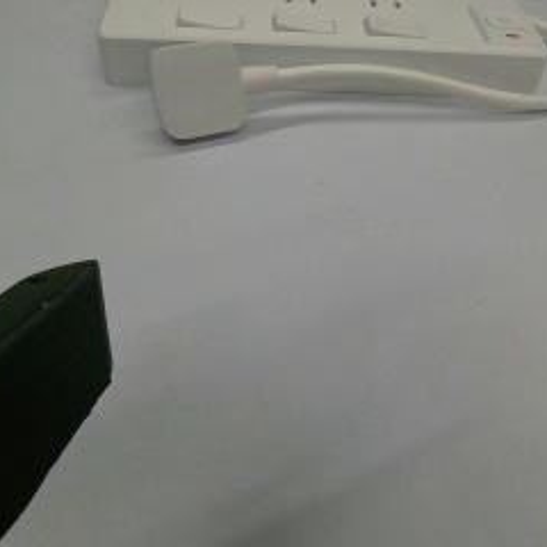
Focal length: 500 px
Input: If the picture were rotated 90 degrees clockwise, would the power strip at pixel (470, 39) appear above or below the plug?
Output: below
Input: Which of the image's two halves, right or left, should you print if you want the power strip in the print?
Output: right
